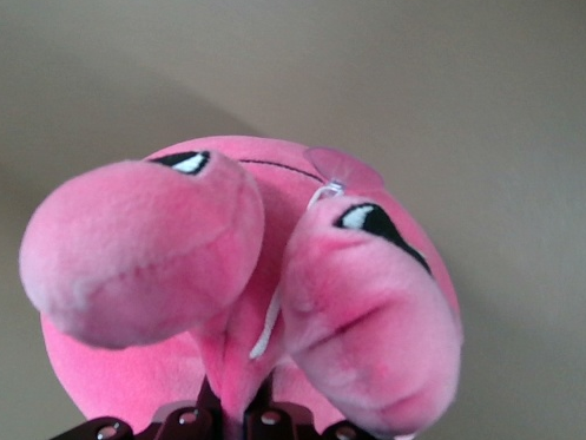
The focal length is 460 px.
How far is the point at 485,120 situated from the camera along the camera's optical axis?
0.297 meters

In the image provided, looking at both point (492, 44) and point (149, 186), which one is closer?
point (149, 186)

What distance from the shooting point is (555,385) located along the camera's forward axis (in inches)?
13.27

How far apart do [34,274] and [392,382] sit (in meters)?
0.074

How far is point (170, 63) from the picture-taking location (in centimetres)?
29.3

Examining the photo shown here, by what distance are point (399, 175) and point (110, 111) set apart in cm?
19.7

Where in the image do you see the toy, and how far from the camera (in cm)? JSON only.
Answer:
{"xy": [248, 254], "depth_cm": 10.0}

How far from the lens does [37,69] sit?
295 millimetres

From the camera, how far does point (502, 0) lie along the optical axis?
0.280 meters

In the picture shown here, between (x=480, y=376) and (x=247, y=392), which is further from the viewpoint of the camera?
(x=480, y=376)

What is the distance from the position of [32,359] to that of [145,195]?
32.5 cm

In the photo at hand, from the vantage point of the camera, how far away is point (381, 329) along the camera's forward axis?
0.096m

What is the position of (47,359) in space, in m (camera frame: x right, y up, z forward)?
(-0.190, -0.108, 0.343)

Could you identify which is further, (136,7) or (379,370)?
(136,7)

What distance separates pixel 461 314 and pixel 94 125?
0.937 feet

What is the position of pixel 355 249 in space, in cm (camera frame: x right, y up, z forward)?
(1.4, -0.7, 10.2)

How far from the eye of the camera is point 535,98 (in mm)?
293

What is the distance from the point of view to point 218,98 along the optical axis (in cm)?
29.7
